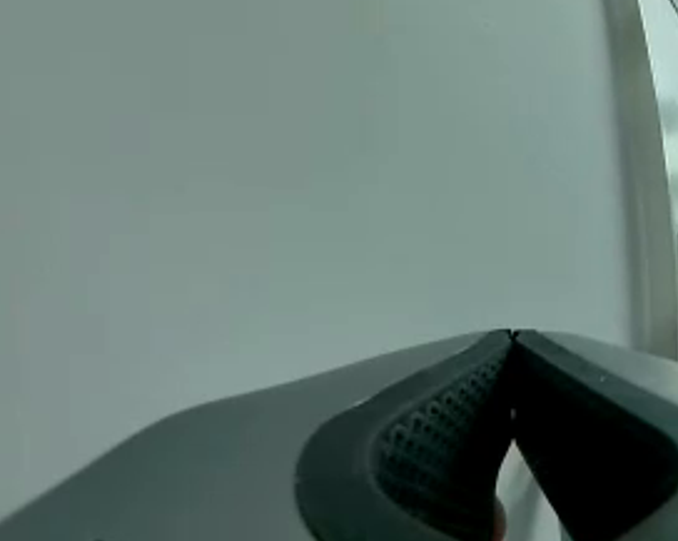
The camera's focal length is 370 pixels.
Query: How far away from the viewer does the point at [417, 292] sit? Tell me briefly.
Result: 0.176m from the camera.
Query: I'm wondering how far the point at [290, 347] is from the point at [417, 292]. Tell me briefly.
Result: The distance is about 0.060m.
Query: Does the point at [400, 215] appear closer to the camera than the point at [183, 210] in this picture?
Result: No.
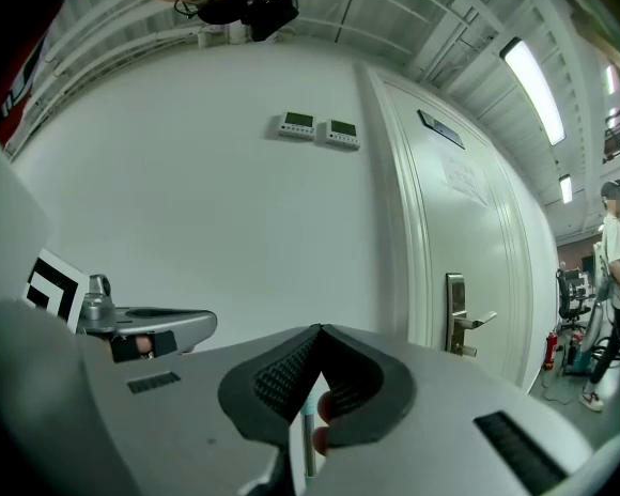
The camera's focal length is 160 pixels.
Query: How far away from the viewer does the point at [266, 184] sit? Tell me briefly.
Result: 0.296m from the camera.
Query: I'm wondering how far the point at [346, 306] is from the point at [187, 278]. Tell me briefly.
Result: The distance is about 0.278m.
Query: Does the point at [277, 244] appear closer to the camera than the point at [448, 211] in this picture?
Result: Yes.
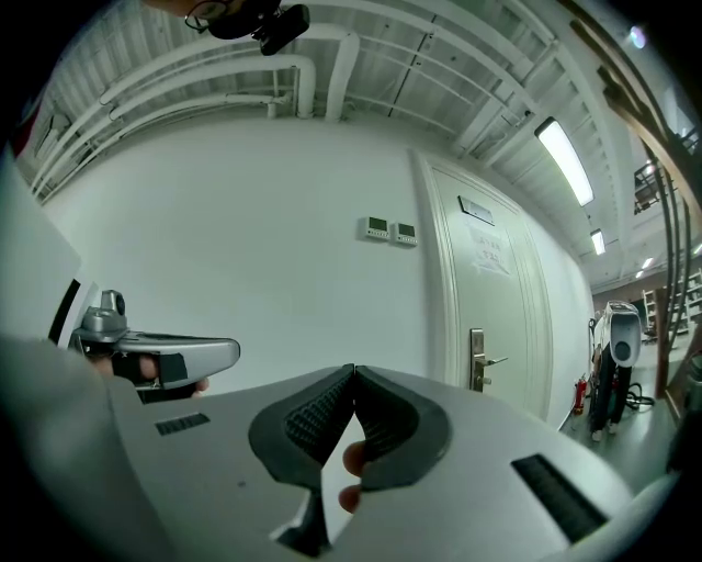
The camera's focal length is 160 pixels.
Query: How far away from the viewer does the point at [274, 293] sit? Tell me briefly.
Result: 0.448m from the camera.
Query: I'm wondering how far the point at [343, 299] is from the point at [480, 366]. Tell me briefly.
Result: The distance is about 0.640m.
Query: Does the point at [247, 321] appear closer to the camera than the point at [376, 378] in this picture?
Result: No.
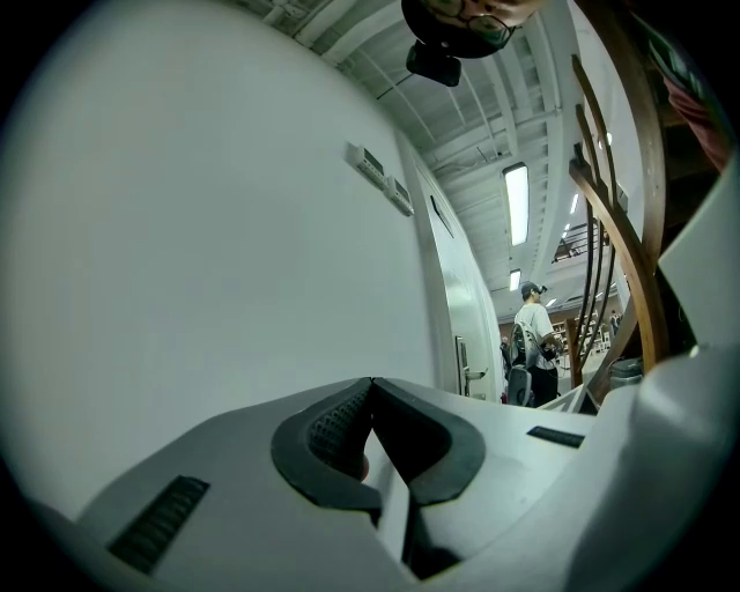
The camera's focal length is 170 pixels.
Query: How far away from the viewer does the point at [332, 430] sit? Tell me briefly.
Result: 0.070m from the camera.
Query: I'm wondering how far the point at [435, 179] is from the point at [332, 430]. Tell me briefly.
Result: The distance is about 1.458m.
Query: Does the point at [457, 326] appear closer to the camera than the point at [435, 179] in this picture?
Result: Yes.
